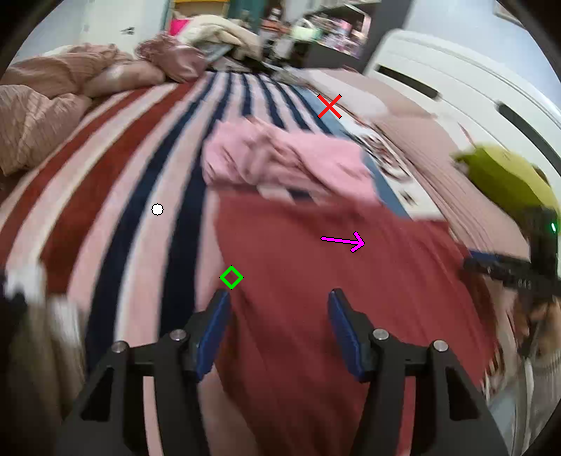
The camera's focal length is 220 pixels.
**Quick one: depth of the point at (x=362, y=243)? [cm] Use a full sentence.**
The distance between the lens and the point at (x=362, y=243) is 22.9 cm.

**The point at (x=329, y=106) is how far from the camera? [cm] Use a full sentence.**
From where the picture was taken, the point at (x=329, y=106) is about 69.8 cm away.

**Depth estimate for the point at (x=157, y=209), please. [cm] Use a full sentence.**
By my estimate, the point at (x=157, y=209) is 21.6 cm from the camera.

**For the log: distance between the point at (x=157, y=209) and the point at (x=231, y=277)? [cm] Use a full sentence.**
The point at (x=157, y=209) and the point at (x=231, y=277) sit about 12.7 cm from each other.

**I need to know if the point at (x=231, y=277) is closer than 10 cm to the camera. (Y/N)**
N

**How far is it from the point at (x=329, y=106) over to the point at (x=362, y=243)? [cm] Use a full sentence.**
From the point at (x=329, y=106) to the point at (x=362, y=243) it is 69.6 cm.

